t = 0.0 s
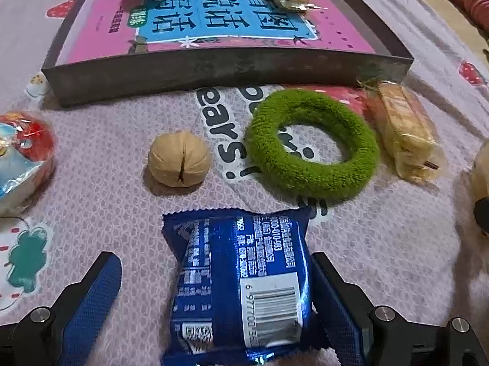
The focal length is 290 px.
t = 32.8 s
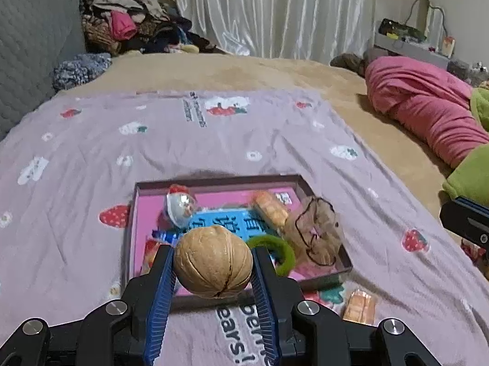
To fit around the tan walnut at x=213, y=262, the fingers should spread 3 centimeters.
